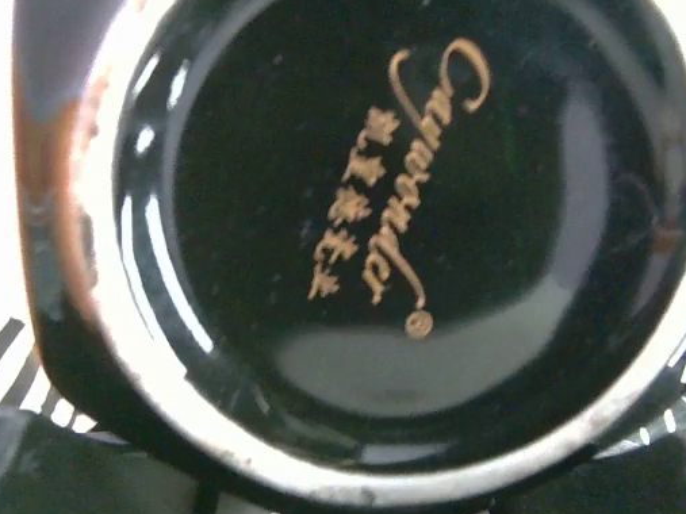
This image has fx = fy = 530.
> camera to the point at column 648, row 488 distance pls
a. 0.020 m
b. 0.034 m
b
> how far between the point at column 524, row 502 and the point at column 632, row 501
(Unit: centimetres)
1.8 cm
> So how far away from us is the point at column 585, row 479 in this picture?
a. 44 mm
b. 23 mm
a
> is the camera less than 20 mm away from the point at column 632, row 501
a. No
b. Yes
a
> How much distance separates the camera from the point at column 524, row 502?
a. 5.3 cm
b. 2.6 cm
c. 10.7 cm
a
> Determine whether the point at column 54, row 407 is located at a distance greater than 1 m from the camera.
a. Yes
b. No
b
